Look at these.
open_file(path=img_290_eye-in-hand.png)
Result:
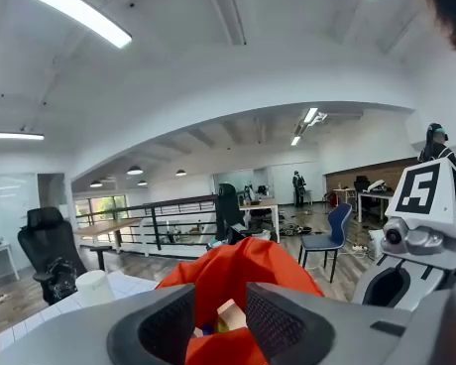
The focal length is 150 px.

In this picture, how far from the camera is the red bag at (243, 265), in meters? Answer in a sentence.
From the viewpoint of this photo, the red bag at (243, 265) is 0.19 m away.
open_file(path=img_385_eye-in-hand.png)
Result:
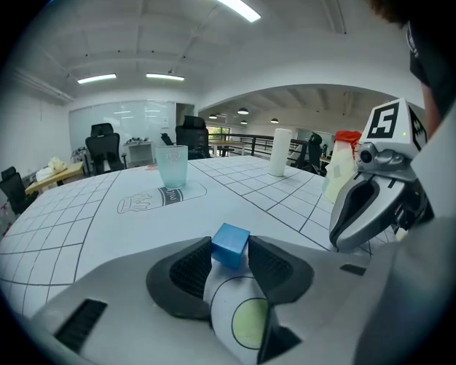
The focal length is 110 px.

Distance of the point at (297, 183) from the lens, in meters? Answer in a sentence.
From the lens, the point at (297, 183) is about 0.33 m away.
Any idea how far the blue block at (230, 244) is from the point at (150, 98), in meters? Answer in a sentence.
Taking depth into account, the blue block at (230, 244) and the point at (150, 98) are 5.00 m apart.
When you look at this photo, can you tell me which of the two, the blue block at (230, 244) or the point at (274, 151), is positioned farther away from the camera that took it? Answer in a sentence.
Between the blue block at (230, 244) and the point at (274, 151), the object deeper in the scene is the point at (274, 151).
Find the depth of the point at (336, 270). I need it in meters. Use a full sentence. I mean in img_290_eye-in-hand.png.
The distance between the camera and the point at (336, 270) comes out to 1.60 m.
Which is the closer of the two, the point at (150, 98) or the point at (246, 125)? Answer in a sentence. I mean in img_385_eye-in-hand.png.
Checking the point at (150, 98) against the point at (246, 125), the one with less depth is the point at (150, 98).
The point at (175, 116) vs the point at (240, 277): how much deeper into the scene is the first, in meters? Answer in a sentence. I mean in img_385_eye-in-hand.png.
The depth of the point at (175, 116) exceeds that of the point at (240, 277) by 3.66 m.
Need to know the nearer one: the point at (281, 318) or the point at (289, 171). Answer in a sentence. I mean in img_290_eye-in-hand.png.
Of the point at (281, 318) and the point at (289, 171), the shallower in depth is the point at (281, 318).
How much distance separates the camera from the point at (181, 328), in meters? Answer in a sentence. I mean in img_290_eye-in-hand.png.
Judging by eye, the point at (181, 328) is 0.07 m from the camera.
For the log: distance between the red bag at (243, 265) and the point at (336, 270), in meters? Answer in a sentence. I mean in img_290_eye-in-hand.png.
Taking depth into account, the red bag at (243, 265) and the point at (336, 270) are 2.31 m apart.
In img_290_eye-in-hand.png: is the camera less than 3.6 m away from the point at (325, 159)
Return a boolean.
False
